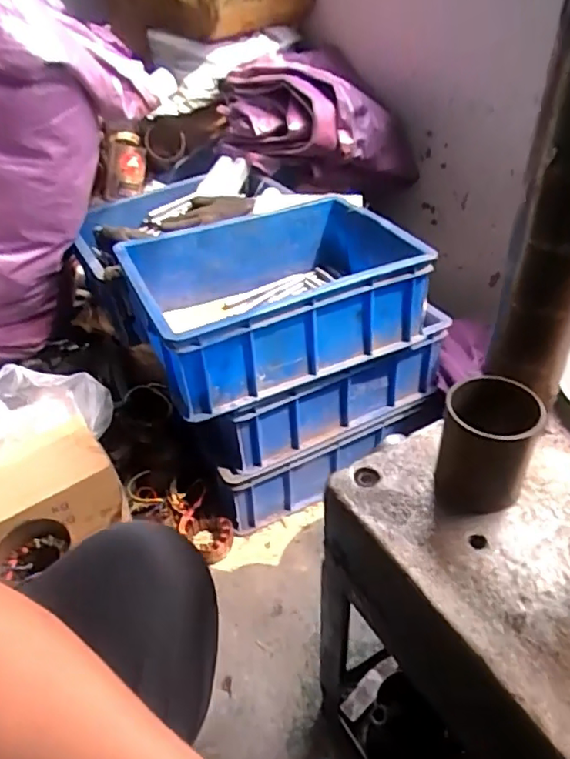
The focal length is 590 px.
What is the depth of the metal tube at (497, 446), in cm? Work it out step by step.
Edges: (488, 376), (488, 514)
True span ≈ 11.0 cm
Apparent span = 514 - 376 = 138 px
Distance from the camera = focal length × true span / apparent span = 590 × 11.0 / 138 = 47.0 cm
